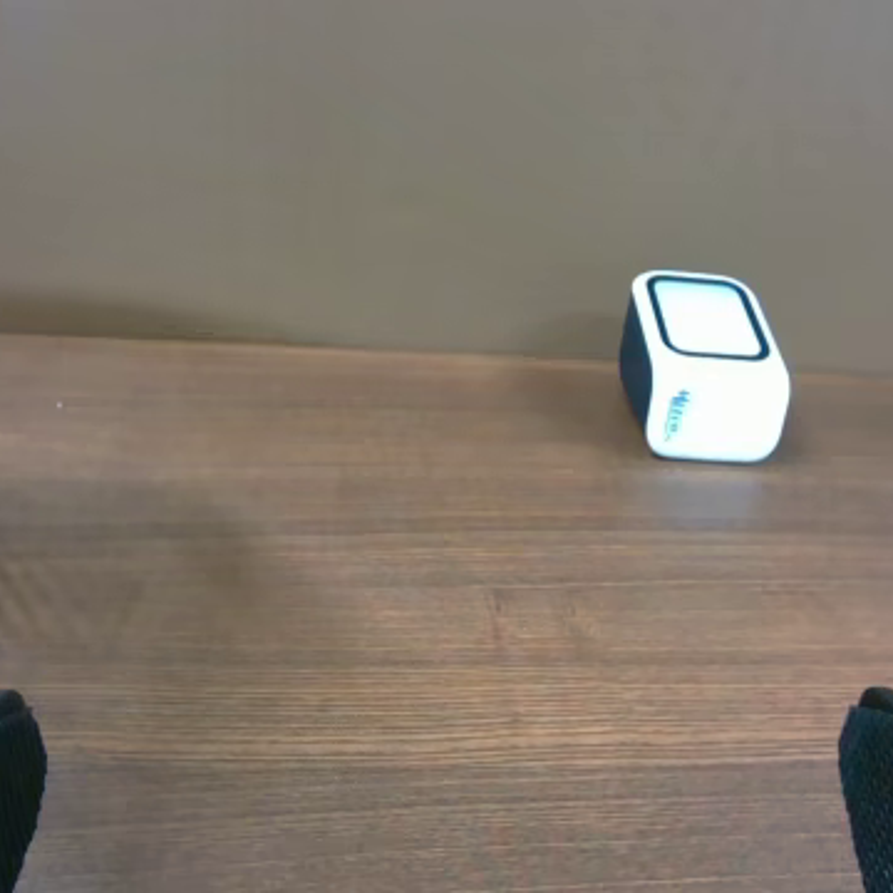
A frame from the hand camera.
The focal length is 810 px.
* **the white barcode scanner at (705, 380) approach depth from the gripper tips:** 39.2cm
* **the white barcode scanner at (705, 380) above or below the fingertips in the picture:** Above
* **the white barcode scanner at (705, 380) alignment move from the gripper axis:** Right 15.8cm, down 10.8cm
